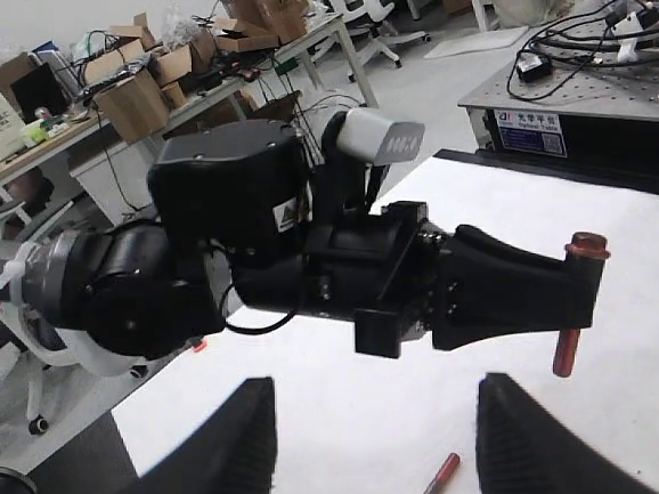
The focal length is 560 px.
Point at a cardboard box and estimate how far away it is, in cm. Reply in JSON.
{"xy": [135, 107], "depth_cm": 201.7}
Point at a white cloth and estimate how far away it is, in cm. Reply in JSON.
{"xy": [368, 424], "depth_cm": 53.1}
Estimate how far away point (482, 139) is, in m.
0.904
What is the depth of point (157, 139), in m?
2.186
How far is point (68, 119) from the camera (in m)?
2.637
